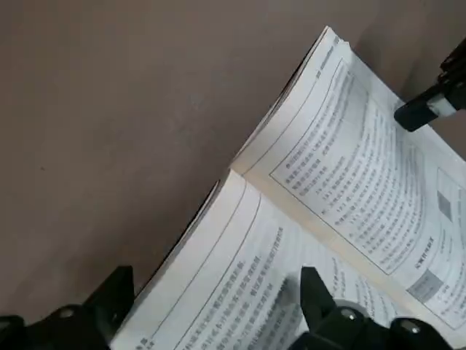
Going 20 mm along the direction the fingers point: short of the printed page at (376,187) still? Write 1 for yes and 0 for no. 1
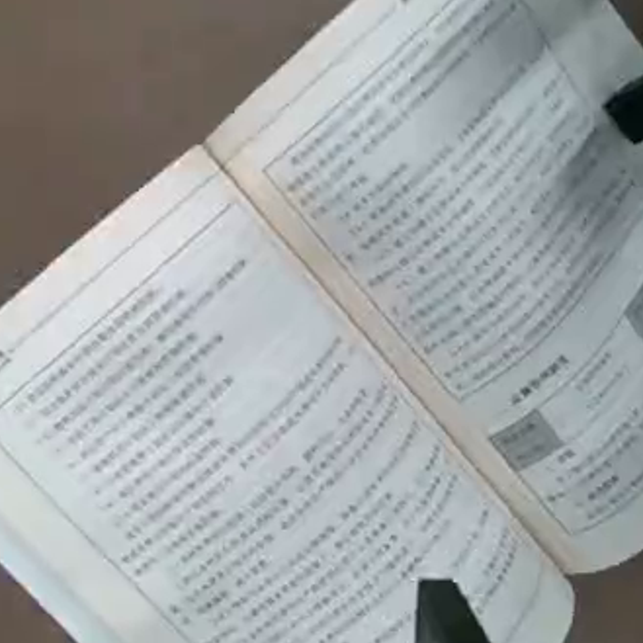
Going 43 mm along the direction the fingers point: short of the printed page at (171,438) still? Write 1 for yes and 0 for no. 1
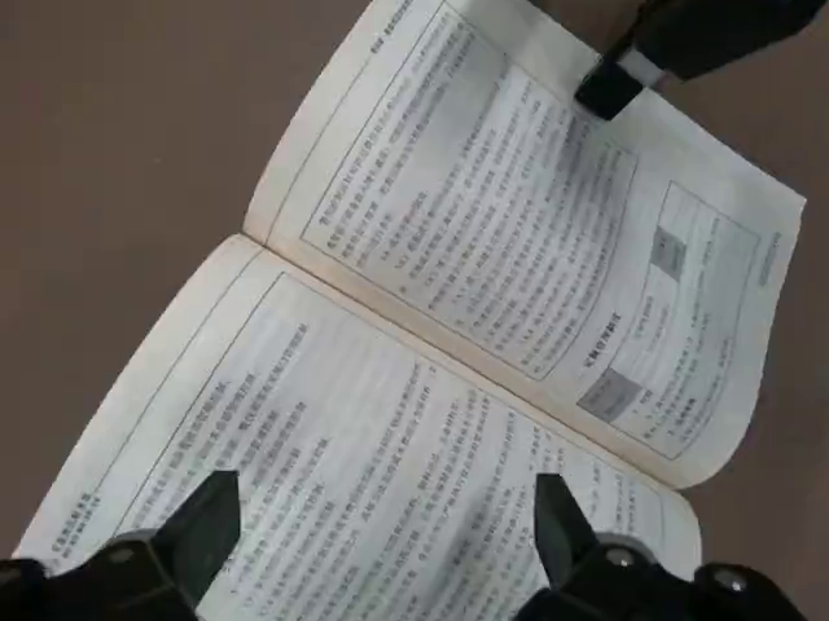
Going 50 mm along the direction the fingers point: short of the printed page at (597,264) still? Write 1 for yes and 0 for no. 1
